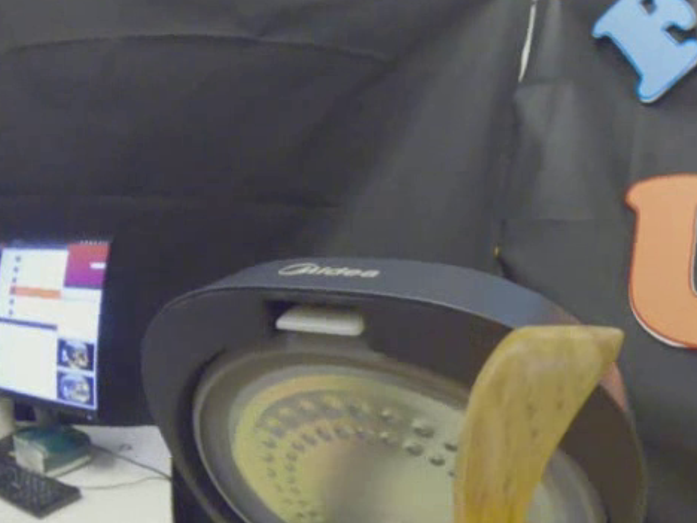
The 3D distance between the spot at pixel (x=446, y=255) and the spot at pixel (x=584, y=73) comes to five hundred thirty-nine millimetres.
Of the spot at pixel (x=82, y=473) and the spot at pixel (x=654, y=464), the lower depth value goes to the spot at pixel (x=654, y=464).
Of the spot at pixel (x=446, y=255) and the spot at pixel (x=650, y=176), the one sitting further away is the spot at pixel (x=446, y=255).
The camera is separated from the spot at pixel (x=480, y=191) by nine hundred eighty-five millimetres.
